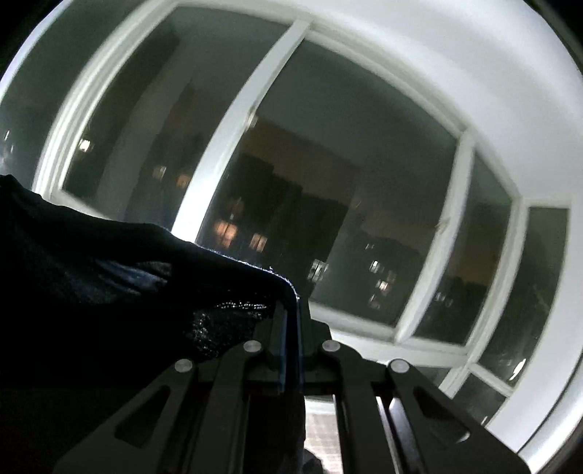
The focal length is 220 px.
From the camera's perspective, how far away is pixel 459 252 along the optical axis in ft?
2.65

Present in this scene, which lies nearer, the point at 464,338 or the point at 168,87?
the point at 168,87

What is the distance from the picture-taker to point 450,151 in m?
0.78

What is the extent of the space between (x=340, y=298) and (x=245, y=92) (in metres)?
0.76

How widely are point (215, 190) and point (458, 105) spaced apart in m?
1.09

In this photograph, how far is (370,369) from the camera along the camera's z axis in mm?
70

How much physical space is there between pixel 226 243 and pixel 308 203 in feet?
0.92

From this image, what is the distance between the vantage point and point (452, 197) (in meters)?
0.78

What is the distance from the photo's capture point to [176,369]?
0.06 m

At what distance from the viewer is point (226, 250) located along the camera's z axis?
65.8cm

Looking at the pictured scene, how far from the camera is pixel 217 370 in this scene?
2.68 inches

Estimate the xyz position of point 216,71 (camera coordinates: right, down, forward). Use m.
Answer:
(-0.263, -0.596, 0.578)

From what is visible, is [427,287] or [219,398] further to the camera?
[427,287]

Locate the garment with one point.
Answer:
[109,277]

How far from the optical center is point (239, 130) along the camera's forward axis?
605 millimetres

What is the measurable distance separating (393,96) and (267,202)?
680 mm

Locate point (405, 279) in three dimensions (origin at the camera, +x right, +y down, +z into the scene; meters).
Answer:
(0.442, 0.142, 0.792)

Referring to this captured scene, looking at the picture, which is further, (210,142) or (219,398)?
(210,142)

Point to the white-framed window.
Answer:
[233, 120]
